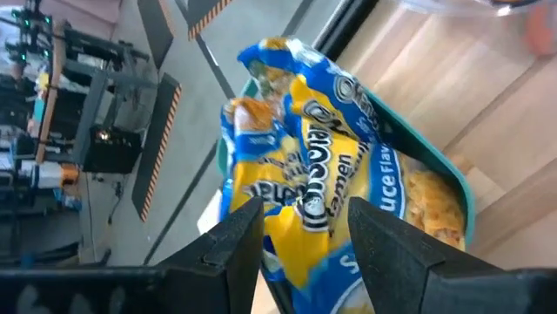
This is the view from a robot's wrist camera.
Q: How far off is the spot at [362, 17] from whoever took this picture, in metres? No need to be exact.
A: 0.27
Q: Give the depth of the spot at [379, 54] relative to the camera. Use metres. No need to be exact.
A: 0.25
Q: what depth is the spot at [346, 279] at
Use metres. No need to be exact.
A: 0.13
Q: From where this photo was taken, how far away is the spot at [500, 82], in metres? No need to be exact.
A: 0.19
Q: Order the spot at [260, 180] and the spot at [157, 106] by distance to the camera: which is closest?
A: spot at [260, 180]
Q: Could you estimate how far the spot at [337, 119] is from the camera, in metres? No need to be exact.
A: 0.16
Q: How long would a straight line from the spot at [379, 54] to the spot at [362, 17] be, in metres? No need to be exact.
A: 0.04
